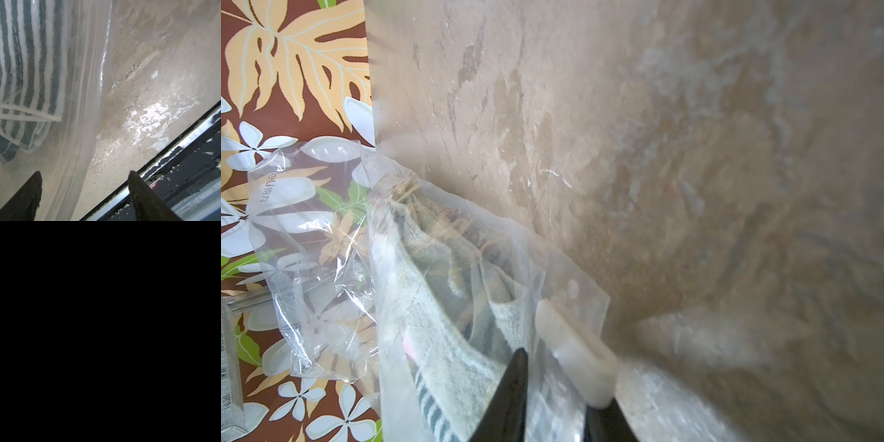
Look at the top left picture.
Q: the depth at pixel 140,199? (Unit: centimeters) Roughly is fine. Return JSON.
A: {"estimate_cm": 8}
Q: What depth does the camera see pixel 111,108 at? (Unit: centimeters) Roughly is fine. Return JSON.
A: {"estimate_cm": 17}
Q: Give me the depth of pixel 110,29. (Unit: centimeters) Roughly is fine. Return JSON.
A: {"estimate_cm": 15}
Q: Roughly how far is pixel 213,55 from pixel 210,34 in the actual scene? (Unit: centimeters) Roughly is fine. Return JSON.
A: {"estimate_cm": 2}
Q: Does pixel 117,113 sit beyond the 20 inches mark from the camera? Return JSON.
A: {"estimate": false}
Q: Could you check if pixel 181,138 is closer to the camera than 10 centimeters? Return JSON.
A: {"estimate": false}
